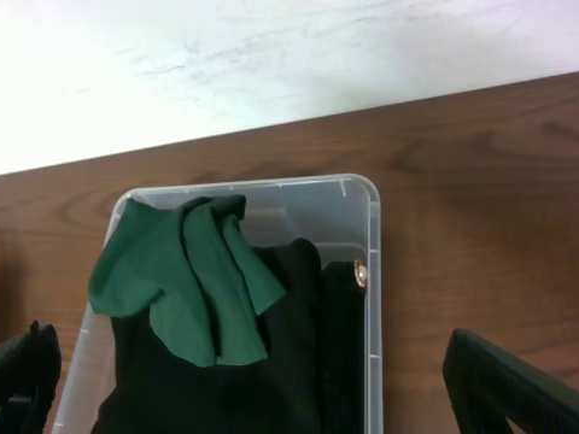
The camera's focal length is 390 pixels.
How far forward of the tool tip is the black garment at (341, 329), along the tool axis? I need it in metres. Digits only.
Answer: 0.176
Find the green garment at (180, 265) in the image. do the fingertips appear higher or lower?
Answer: lower
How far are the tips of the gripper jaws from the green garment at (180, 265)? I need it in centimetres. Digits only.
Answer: 24.2
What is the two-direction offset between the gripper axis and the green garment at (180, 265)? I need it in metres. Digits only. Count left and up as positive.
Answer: [0.061, -0.104]
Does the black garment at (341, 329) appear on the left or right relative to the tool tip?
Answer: right
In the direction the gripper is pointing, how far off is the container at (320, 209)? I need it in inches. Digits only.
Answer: 11.4
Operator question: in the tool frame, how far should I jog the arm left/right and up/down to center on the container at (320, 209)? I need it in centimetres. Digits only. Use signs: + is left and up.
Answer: [-6.7, -8.7]
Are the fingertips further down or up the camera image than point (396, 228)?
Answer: down
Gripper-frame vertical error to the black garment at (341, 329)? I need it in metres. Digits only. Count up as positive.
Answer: -0.143
